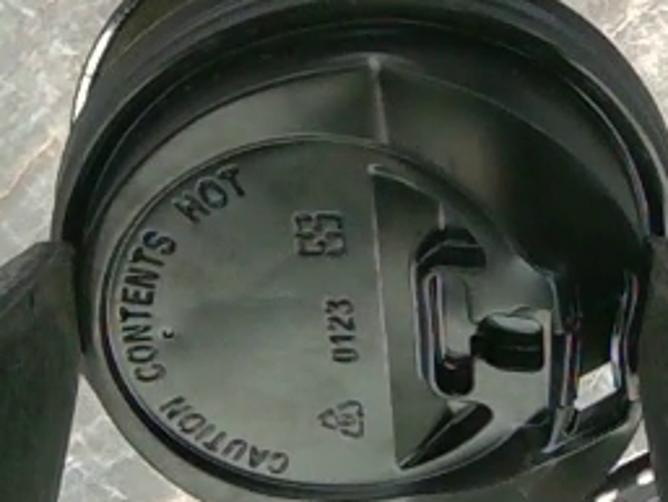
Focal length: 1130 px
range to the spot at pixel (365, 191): 138 mm
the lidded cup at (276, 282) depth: 146 mm
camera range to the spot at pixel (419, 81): 131 mm
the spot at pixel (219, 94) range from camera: 134 mm
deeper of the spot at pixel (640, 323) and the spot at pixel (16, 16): The spot at pixel (16, 16)
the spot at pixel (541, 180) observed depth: 137 mm
